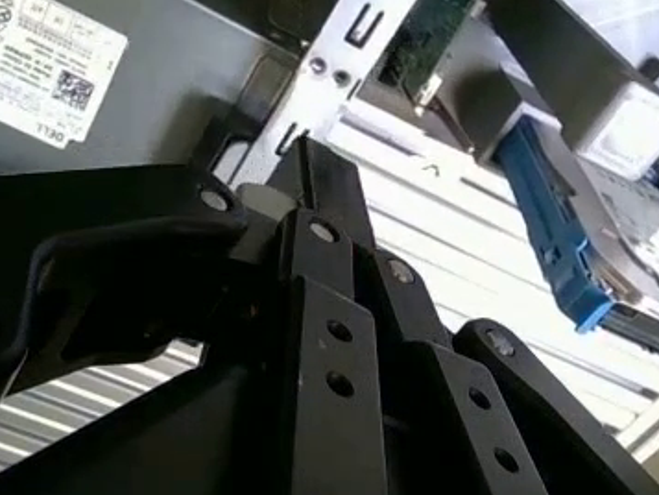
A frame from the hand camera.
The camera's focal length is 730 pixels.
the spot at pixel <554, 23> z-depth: 30.0 centimeters
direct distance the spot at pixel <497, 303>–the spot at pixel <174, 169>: 37.1 centimeters
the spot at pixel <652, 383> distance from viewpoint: 50.4 centimeters
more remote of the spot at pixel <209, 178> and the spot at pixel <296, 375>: the spot at pixel <209, 178>
